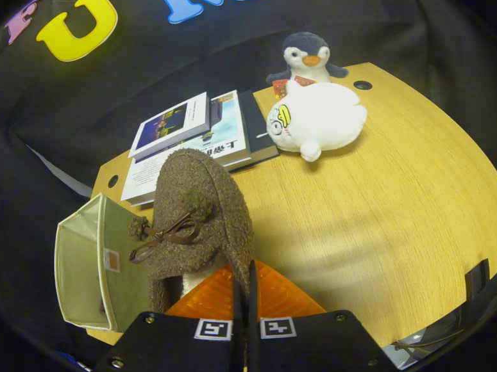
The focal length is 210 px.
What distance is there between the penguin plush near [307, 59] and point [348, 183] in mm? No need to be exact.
292 mm
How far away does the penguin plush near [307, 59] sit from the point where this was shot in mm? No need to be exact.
336 mm
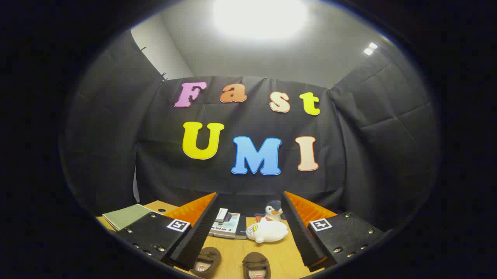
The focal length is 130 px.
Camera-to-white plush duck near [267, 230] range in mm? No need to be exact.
418 mm
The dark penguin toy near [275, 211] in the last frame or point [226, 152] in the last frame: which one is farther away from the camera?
point [226, 152] in the last frame
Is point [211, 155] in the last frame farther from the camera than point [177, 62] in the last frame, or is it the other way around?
point [177, 62] in the last frame
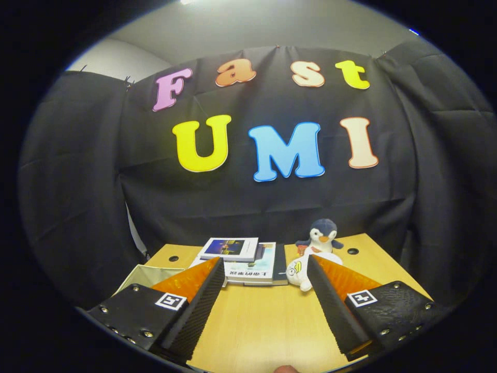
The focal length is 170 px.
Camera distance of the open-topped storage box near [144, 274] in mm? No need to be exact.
411 mm
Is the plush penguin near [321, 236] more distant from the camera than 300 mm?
yes
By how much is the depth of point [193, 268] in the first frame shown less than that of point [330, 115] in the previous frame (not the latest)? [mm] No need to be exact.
829 mm
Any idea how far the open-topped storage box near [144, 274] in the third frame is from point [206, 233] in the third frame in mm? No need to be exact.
525 mm
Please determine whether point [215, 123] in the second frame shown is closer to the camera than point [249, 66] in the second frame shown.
yes
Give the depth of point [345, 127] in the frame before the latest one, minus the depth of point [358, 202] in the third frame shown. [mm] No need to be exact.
136 mm
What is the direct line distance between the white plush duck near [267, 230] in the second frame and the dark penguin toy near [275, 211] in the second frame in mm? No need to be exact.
142 mm
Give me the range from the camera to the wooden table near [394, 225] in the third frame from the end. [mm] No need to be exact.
278 mm
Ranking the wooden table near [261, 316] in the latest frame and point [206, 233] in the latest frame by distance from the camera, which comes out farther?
point [206, 233] in the latest frame
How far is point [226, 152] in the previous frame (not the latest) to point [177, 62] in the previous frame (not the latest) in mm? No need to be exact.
2021 mm
